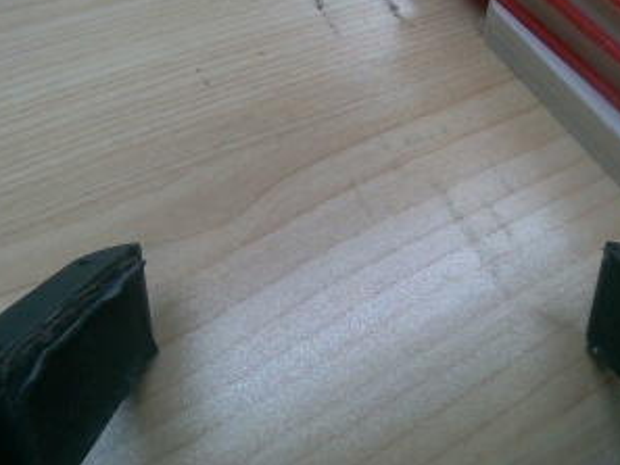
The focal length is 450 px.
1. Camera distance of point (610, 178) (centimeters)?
11.2
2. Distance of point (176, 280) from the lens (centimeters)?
10.4
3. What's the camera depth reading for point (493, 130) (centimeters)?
12.0
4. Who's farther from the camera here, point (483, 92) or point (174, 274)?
point (483, 92)
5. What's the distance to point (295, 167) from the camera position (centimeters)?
11.6
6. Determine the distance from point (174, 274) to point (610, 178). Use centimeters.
11.0
